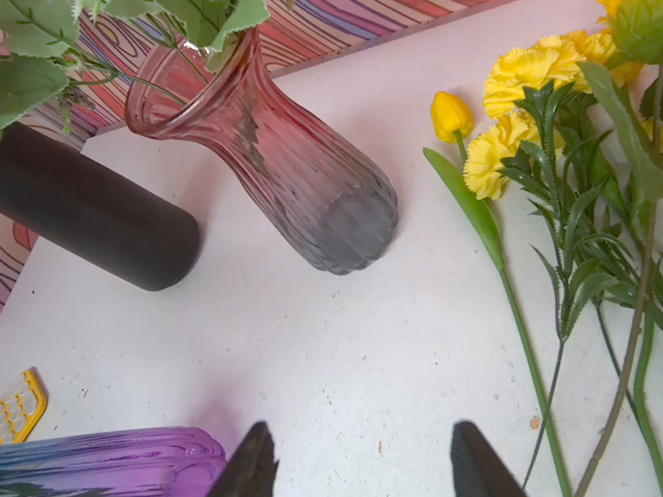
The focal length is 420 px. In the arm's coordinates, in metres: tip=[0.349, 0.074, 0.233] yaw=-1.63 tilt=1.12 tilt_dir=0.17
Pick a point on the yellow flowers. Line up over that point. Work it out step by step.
Yellow flowers: pixel (526, 72)
Spot straight below the gripper: (516, 491)
Gap right in the image ≈ 0.066 m
Gap up in the image ≈ 0.226 m
Image right, in the arm's axes = (cos(yaw), sin(yaw)) = (cos(-1.63), sin(-1.63)) = (-0.059, -0.998)
Image up, in the arm's axes = (-sin(yaw), cos(yaw)) = (0.998, -0.059)
Move = gap right · image right + gap up · image up = 0.066 · (-0.059, -0.998) + 0.226 · (0.998, -0.059) = (0.222, -0.079) m
New position = tip + move = (0.349, 0.074) + (0.222, -0.079) = (0.571, -0.005) m
Distance to move = √(0.222² + (-0.079)²) = 0.236 m
Lined up before moving (within 0.02 m)? 0.236 ≥ 0.02, so no
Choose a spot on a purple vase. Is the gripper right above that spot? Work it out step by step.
Purple vase: pixel (54, 487)
Spot straight below the gripper: (516, 491)
Gap right in the image ≈ -0.252 m
Gap up in the image ≈ -0.001 m
Image right, in the arm's axes = (cos(yaw), sin(yaw)) = (cos(-1.63), sin(-1.63)) = (-0.059, -0.998)
Image up, in the arm's axes = (-sin(yaw), cos(yaw)) = (0.998, -0.059)
Move = gap right · image right + gap up · image up = -0.252 · (-0.059, -0.998) + (-0.001) · (0.998, -0.059) = (0.014, 0.252) m
New position = tip + move = (0.349, 0.074) + (0.014, 0.252) = (0.363, 0.326) m
Distance to move = √(0.014² + 0.252²) = 0.252 m
Lined up (within 0.02 m)? 0.252 ≥ 0.02, so no
